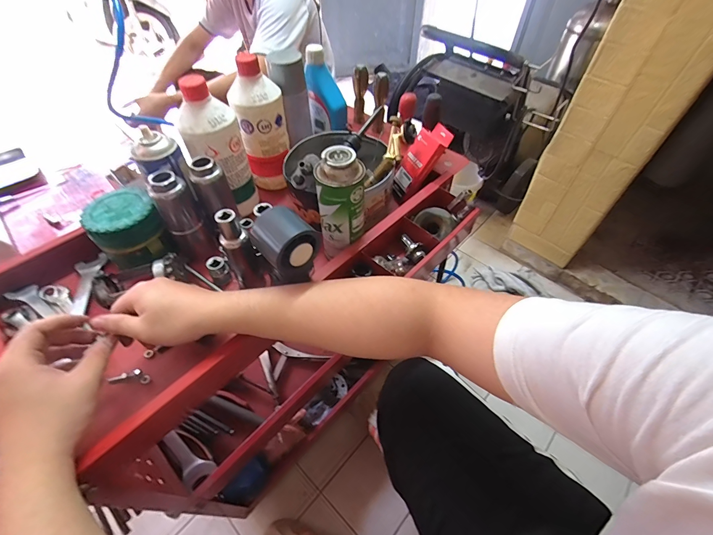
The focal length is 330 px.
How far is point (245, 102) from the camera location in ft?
1.738

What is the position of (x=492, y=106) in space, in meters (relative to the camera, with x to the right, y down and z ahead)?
(0.482, -0.571, 1.182)

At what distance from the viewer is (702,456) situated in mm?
167

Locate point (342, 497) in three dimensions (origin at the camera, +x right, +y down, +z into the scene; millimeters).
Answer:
(-37, 628, 910)

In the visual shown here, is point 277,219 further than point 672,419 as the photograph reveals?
Yes

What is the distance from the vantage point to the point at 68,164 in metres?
1.616

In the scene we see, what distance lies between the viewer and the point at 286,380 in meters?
0.719

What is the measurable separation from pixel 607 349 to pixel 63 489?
1.424 feet

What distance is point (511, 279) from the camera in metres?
1.271

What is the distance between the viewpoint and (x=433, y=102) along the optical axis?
582 mm

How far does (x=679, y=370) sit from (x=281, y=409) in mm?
638

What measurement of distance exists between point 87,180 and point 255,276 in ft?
5.173

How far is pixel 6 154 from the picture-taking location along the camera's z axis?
1630mm

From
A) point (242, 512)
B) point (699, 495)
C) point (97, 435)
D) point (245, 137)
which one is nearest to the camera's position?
point (699, 495)

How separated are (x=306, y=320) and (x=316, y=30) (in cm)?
124.3

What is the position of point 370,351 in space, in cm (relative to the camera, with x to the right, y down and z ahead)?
(1.6, 9.3, 36.8)

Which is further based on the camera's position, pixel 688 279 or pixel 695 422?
pixel 688 279

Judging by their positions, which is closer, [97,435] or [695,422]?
[695,422]

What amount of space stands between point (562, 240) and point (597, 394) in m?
1.238

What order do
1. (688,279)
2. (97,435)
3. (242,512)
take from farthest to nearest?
1. (688,279)
2. (242,512)
3. (97,435)

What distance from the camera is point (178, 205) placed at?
47.8 centimetres

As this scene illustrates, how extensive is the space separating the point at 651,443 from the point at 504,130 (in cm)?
129.7

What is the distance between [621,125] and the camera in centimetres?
94.6
